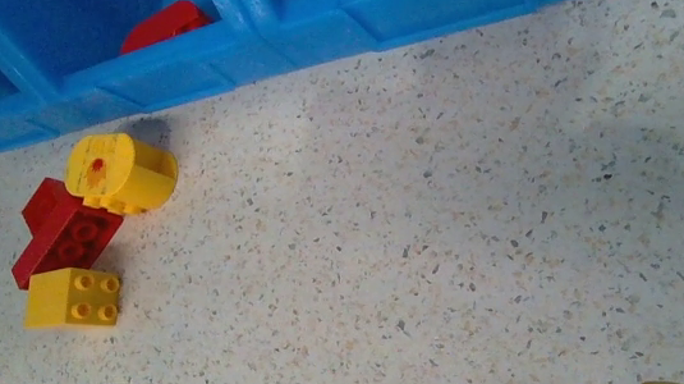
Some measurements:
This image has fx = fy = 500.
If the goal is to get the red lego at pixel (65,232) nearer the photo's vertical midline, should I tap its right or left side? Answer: left
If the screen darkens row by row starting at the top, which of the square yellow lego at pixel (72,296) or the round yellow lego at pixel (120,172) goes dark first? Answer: the round yellow lego
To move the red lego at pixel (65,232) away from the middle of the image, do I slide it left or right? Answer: left
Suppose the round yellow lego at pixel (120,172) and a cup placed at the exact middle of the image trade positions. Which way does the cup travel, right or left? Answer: left
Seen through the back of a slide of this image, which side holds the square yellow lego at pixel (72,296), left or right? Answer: right
